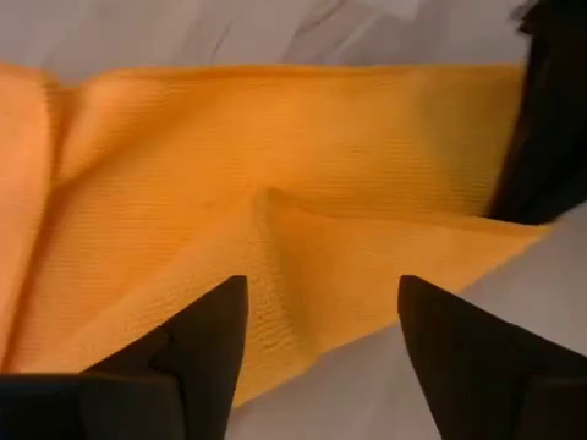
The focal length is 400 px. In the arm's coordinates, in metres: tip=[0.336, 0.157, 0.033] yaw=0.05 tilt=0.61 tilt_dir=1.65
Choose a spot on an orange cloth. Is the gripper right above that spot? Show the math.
Orange cloth: at (136, 185)
Going straight down, the gripper lands at: (320, 298)
Gap right in the picture ≈ -0.076 m
Gap up in the picture ≈ 0.046 m
Picture right, in the arm's axes = (cos(yaw), sin(yaw)) = (cos(0.05), sin(0.05)) = (0.999, 0.050)
Picture up, in the arm's axes = (-sin(yaw), cos(yaw)) = (-0.050, 0.999)
Move = gap right * picture right + gap up * picture up = -0.076 * (0.999, 0.050) + 0.046 * (-0.050, 0.999) = (-0.078, 0.042) m
New position = tip + move = (0.336, 0.157) + (-0.078, 0.042) = (0.258, 0.199) m
Distance to move = sqrt((-0.078)^2 + 0.042^2) = 0.089 m
Lined up (within 0.02 m)? 0.089 >= 0.02, so no
